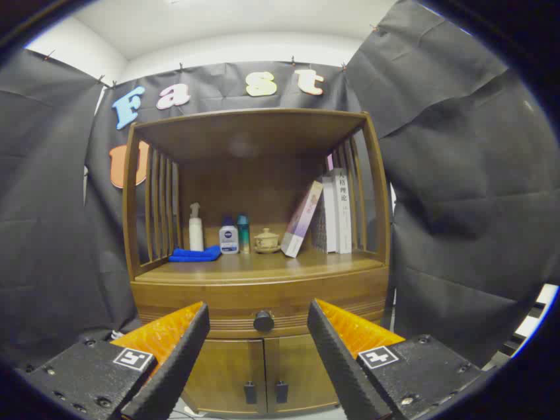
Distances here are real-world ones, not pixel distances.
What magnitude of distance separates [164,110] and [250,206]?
95.5 cm

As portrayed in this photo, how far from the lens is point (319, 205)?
0.637 meters

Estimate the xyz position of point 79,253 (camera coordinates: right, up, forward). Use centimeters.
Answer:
(-104.4, -24.7, 70.5)

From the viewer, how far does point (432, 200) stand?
2.512 ft

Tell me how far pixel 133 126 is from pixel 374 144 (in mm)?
547

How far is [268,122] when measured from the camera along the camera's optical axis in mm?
461

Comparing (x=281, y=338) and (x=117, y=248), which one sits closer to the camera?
(x=281, y=338)

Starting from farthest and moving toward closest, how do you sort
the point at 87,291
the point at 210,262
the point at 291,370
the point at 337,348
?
the point at 87,291 → the point at 210,262 → the point at 291,370 → the point at 337,348

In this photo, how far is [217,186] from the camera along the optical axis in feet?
2.349

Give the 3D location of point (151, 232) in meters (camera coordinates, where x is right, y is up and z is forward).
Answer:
(-0.314, -0.060, 0.451)

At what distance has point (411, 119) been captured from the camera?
0.778 m

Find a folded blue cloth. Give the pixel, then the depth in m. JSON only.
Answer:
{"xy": [195, 254], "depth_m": 0.540}

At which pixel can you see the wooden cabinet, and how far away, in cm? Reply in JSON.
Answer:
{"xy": [227, 376], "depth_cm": 31.5}

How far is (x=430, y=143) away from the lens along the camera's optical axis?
2.339ft

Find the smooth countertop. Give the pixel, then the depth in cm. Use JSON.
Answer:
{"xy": [254, 268], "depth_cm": 45.4}

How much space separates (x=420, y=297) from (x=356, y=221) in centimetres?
67.0

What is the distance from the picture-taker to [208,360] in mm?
318

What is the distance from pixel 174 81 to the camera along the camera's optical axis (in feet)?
3.421

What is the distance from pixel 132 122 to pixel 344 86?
57.68 inches

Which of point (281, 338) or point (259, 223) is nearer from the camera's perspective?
point (281, 338)
